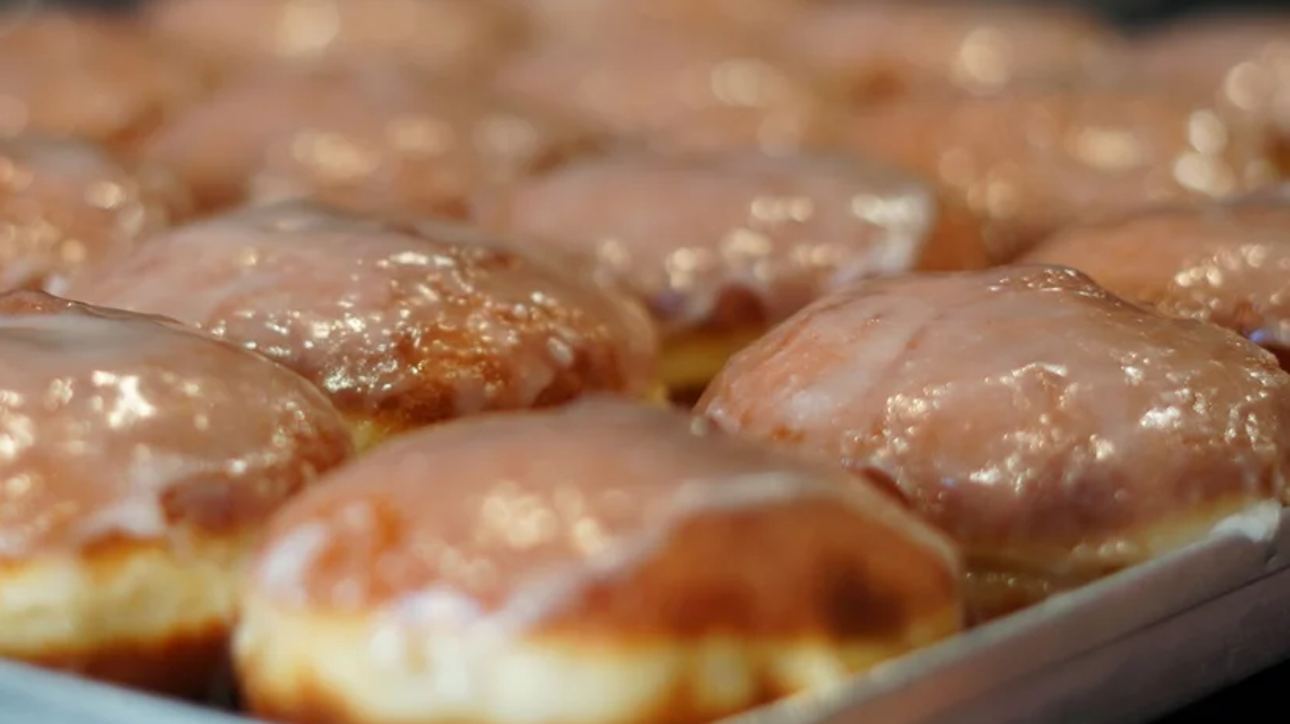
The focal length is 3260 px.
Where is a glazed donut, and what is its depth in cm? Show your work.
Pixel: (577, 586)
Edge pixels: (246, 611), (953, 561)
Size in pixels = sqrt((953 - 246)^2 + (611 - 561)^2) = 709 px
Physical size ≈ 8.8 cm
Distance from the camera = focal length * physical size / size in pixels = 3260 * 8.8 / 709 = 40.5 cm
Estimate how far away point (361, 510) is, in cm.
41.5
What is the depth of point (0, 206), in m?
0.585
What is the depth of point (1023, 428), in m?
0.459
